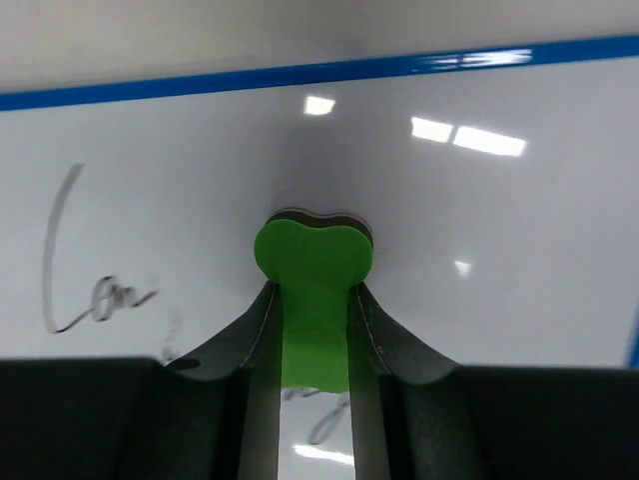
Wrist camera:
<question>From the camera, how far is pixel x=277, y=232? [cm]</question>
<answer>13.4</answer>
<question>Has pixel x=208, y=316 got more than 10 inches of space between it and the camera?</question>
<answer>No</answer>
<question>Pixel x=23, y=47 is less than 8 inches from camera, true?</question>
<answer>Yes</answer>
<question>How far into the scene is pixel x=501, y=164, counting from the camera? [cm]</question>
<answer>13.5</answer>
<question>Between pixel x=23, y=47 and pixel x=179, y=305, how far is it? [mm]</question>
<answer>109</answer>
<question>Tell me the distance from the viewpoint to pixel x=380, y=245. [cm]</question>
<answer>15.1</answer>
